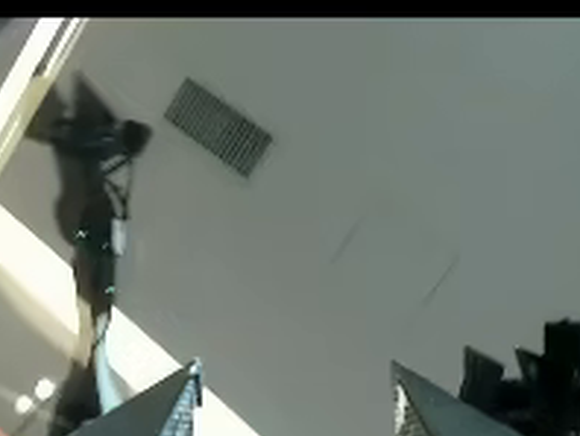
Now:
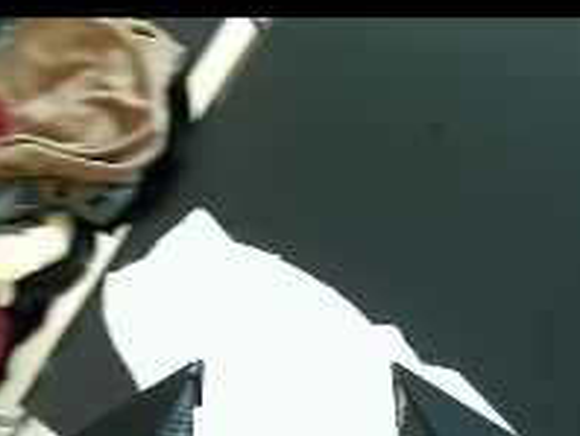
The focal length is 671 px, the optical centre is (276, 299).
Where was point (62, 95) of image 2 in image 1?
out of view
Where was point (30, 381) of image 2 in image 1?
out of view
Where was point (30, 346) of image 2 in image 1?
out of view
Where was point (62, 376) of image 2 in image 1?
out of view
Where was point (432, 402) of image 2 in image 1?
on the gripper
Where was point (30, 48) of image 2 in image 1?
out of view
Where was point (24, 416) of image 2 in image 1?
out of view
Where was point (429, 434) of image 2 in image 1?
on the gripper
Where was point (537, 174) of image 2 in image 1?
out of view
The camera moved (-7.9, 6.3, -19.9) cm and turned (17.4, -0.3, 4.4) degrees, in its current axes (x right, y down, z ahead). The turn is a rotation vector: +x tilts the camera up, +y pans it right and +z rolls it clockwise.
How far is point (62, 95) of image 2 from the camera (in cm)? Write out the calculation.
Match in image 1: out of view, so can't triangulate
Estimated depth ≈ 87.3 cm
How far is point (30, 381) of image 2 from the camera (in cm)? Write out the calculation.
Match in image 1: out of view, so can't triangulate
Estimated depth ≈ 77.2 cm
